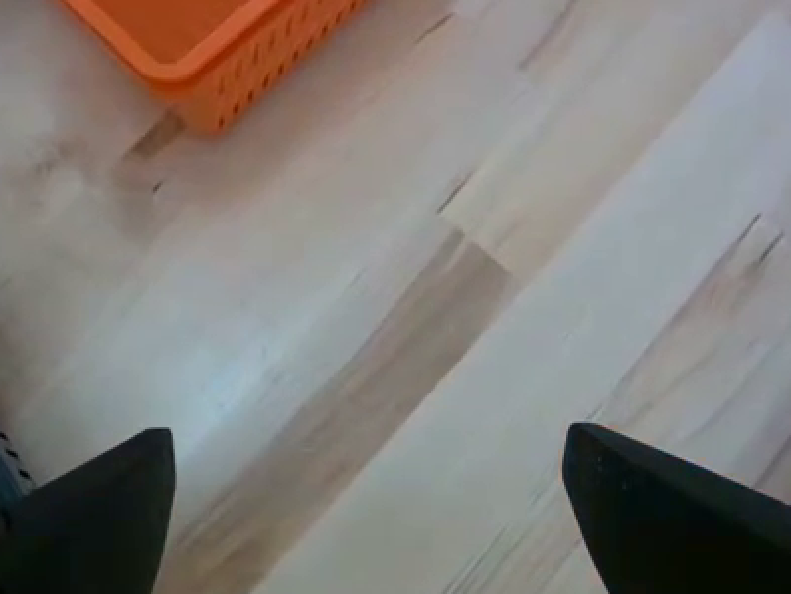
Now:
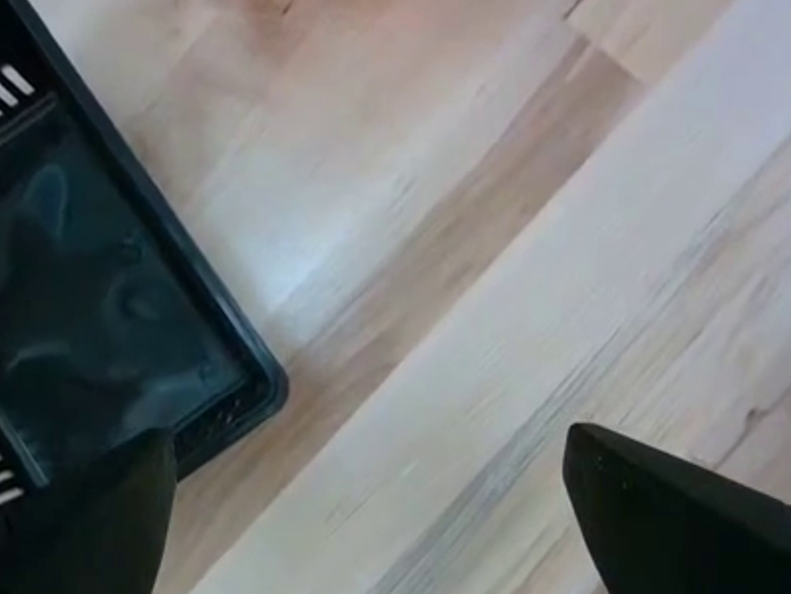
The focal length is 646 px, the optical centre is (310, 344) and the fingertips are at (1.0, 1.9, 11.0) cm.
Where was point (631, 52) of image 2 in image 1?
[503, 248]
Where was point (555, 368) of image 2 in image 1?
[435, 578]
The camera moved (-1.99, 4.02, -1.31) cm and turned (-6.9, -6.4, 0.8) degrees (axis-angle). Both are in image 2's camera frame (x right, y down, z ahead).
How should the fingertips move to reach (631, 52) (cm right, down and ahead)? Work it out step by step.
In image 1: (503, 248)
Lens distortion: small
Corrected for the turn = (503, 248) rotated by (6.9, 6.4, -0.8) degrees = (589, 157)
Shift in y = 157 - 52 = 105 px
Pixels from centre = 157 - 344 = -187 px
Depth = (focal length · move down - pixels from centre · move ahead) / shift = (646 · 4.02 - (-187) · (-1.31)) / 105 = (2596.92 - 244.97) / 105 = 2351.95 / 105 = 22.4 cm
Right of the camera ≈ 11.2 cm
Down from the camera ≈ -10.3 cm
Offset = (right, down, depth) - fingertips = (11.2, -10.3, 22.4) - (1.0, 1.9, 11.0) = (10.2, -12.2, 11.4) cm
Would closing now pinch that exact spot? no
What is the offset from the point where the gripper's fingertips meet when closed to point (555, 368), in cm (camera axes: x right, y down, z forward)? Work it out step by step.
In image 1: (435, 578)
Lens distortion: small
Corrected for the turn = (435, 578) rotated by (6.9, 6.4, -0.8) degrees = (509, 496)
Shift in y = 496 - 368 = 128 px
Pixels from centre = 496 - 344 = 152 px
Depth = (focal length · move down - pixels from centre · move ahead) / shift = (646 · 4.02 - 152 · (-1.31)) / 128 = (2596.92 - (-199.12)) / 128 = 2796.04 / 128 = 21.8 cm
Right of the camera = (x - centre x) · depth / focal length = (555 - 310) · 21.8 / 646 = 8.3 cm
Down from the camera = (y - centre y) · depth / focal length = (368 - 344) · 21.8 / 646 = 0.8 cm
Offset = (right, down, depth) - fingertips = (8.3, 0.8, 21.8) - (1.0, 1.9, 11.0) = (7.3, -1.1, 10.8) cm
Would closing now pinch that exact spot? no
